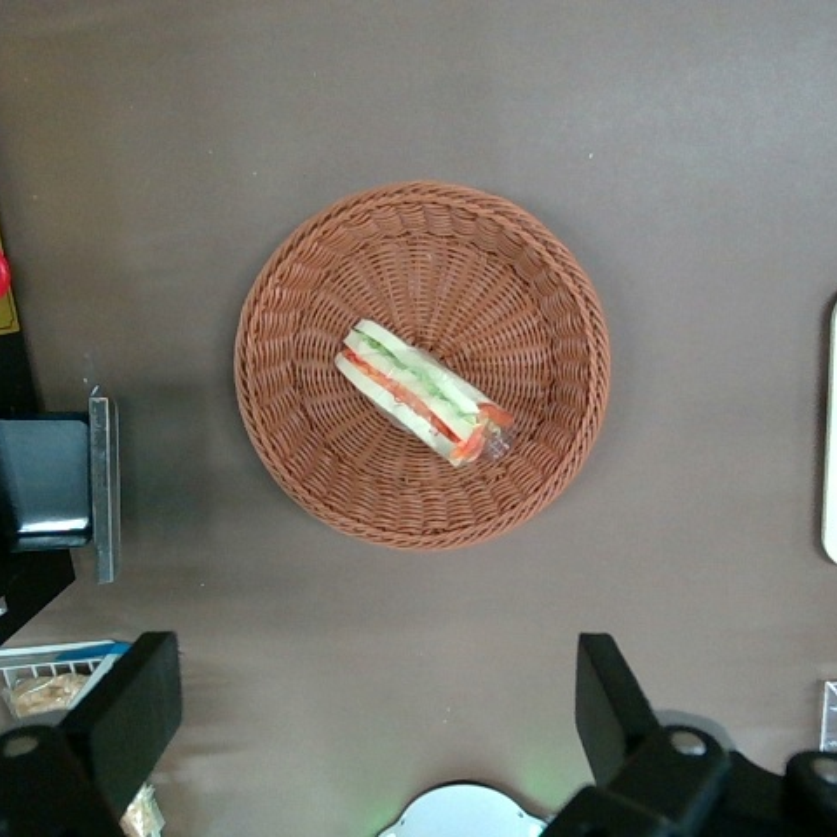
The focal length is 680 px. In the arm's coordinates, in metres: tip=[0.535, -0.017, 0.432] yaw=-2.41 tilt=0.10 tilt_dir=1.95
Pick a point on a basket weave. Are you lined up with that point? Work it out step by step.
Basket weave: pixel (442, 262)
Going straight down, the gripper lands at: (429, 381)
Error right in the image ≈ 0.008 m
Error up in the image ≈ 0.080 m
Image right, in the arm's axes = (cos(yaw), sin(yaw)) = (cos(-2.41), sin(-2.41)) = (-0.744, -0.668)
Image up, in the arm's axes = (-sin(yaw), cos(yaw)) = (0.668, -0.744)
Move = error right × image right + error up × image up = 0.008 × (-0.744, -0.668) + 0.080 × (0.668, -0.744) = (0.047, -0.065) m
Target = tip + move = (0.535, -0.017) + (0.047, -0.065) = (0.582, -0.082) m
Length of the move = √(0.047² + (-0.065)²) = 0.080 m
Lined up (within 0.02 m)? 0.080 ≥ 0.02, so no
